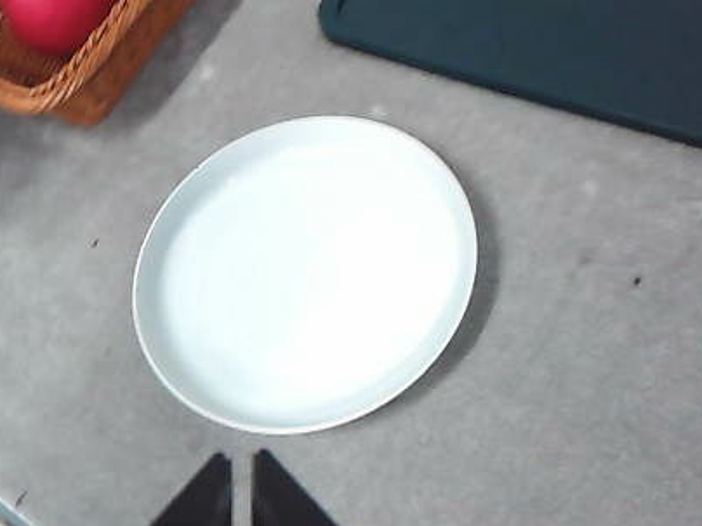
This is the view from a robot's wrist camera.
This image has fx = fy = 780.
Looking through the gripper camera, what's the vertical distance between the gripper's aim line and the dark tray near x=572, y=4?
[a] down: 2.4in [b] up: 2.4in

[b]

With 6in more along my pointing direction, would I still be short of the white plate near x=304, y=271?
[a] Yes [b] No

[a]

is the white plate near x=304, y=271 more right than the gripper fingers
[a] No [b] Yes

[b]

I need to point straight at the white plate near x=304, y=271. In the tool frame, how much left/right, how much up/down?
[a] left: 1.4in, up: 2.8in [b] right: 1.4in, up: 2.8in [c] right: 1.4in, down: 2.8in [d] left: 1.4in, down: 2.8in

[c]

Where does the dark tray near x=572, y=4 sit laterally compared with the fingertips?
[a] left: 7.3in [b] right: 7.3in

[b]

